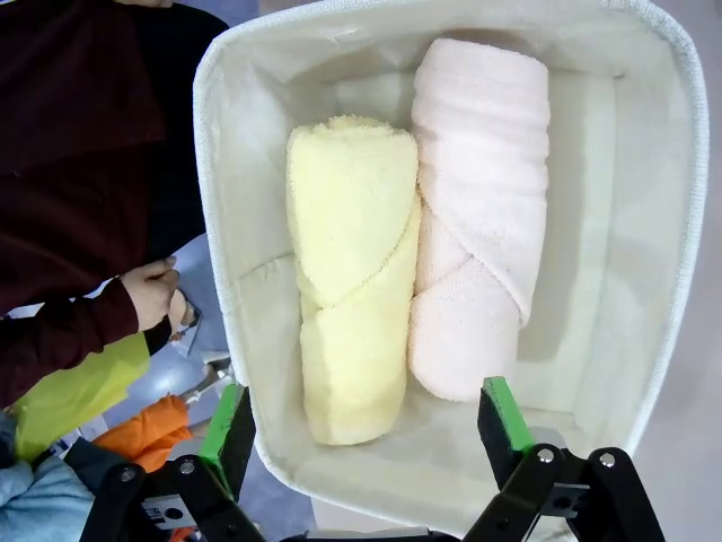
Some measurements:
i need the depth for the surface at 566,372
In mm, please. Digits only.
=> 281
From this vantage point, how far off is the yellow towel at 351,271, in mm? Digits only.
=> 218
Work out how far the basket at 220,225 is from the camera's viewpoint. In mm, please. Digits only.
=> 194
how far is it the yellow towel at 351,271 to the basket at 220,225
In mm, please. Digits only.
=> 73
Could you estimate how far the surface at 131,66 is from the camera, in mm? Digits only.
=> 337
